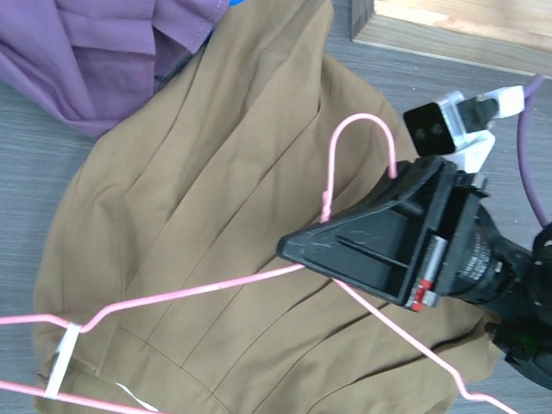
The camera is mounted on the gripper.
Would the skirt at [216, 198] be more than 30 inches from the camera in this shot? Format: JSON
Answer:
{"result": false}
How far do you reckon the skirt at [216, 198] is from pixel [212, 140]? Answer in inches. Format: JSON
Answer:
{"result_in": 2.2}
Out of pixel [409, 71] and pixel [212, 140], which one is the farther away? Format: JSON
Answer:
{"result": "pixel [409, 71]"}
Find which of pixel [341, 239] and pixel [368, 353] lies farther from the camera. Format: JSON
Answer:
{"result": "pixel [368, 353]"}
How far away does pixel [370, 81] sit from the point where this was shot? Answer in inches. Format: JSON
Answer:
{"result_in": 15.7}
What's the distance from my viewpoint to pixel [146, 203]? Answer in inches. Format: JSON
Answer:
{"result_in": 13.4}
